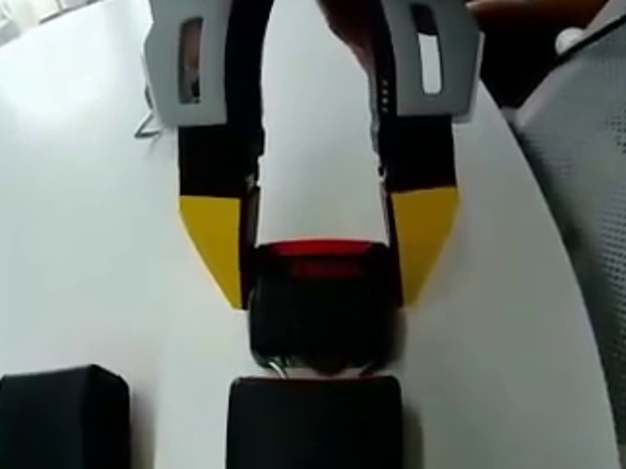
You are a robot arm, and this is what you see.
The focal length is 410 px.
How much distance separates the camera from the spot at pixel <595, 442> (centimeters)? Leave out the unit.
11.4
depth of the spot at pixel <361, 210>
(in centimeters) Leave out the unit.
18.7
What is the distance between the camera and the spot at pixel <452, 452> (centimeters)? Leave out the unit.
11.9
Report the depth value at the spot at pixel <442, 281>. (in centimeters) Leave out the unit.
16.2
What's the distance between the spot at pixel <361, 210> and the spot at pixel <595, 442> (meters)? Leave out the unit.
0.141
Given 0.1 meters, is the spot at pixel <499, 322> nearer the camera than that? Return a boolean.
False
